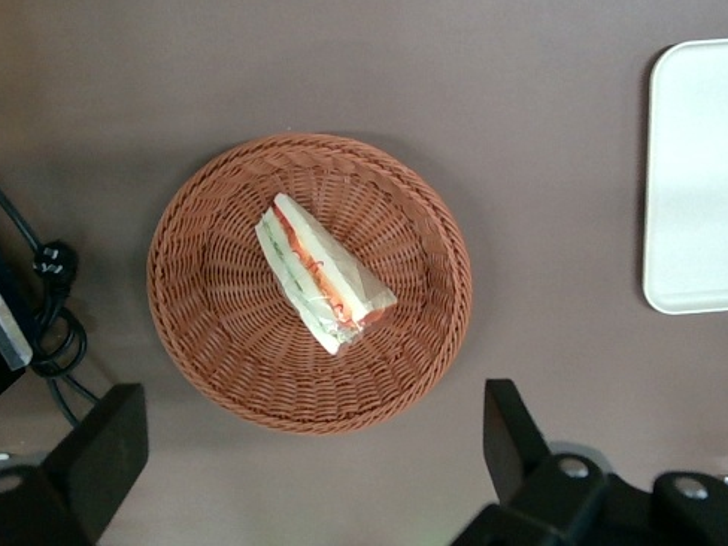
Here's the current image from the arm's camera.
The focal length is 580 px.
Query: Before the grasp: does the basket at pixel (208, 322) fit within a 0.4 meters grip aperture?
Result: yes
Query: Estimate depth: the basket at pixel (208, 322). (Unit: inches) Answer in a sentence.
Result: From the lens, the basket at pixel (208, 322) is about 22.6 inches away.
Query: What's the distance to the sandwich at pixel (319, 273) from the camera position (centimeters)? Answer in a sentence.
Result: Measured from the camera, the sandwich at pixel (319, 273) is 47.7 centimeters away.
